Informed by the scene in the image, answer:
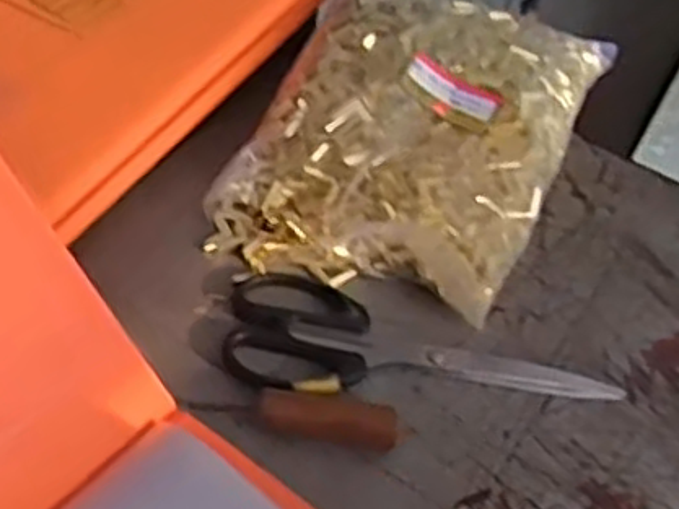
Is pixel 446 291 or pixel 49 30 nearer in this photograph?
pixel 446 291

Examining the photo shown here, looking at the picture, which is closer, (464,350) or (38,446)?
(38,446)

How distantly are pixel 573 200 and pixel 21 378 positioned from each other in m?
0.341

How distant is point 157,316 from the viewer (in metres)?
0.494

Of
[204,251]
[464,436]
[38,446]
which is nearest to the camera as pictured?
[38,446]

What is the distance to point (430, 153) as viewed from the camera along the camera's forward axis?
1.780 feet

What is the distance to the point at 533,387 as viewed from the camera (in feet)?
1.602

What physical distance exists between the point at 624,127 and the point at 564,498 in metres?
0.671

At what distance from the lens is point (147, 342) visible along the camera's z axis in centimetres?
48.2

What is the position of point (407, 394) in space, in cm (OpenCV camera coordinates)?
(3.3, 6.9, 47.5)

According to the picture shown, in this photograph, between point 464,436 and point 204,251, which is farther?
point 204,251

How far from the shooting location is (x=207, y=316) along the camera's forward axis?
1.611ft

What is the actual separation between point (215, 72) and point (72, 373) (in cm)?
20.5

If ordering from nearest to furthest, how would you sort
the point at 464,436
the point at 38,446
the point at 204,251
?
the point at 38,446 < the point at 464,436 < the point at 204,251

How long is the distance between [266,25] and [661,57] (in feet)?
1.601

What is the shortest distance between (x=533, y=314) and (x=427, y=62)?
0.516 ft

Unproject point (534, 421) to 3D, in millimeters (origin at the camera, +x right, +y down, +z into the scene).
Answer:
(94, 82, 477)

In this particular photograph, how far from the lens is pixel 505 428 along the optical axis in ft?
1.546

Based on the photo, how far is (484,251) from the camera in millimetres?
535

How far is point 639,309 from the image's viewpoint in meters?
0.539

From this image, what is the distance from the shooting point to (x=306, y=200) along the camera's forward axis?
537 mm

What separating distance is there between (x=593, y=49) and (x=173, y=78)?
27.6 centimetres

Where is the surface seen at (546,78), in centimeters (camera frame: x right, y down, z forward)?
(11.9, -10.2, 58.8)
